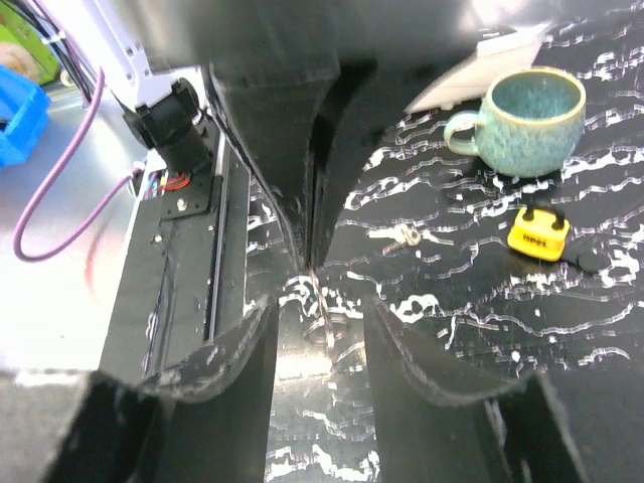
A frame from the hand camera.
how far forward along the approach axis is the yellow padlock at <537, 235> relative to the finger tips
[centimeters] 16.2 centimeters
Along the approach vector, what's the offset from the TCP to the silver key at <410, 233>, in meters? 0.213 meters
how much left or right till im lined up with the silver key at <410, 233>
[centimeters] 9.7 centimeters right
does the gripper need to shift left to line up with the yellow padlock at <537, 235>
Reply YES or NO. NO
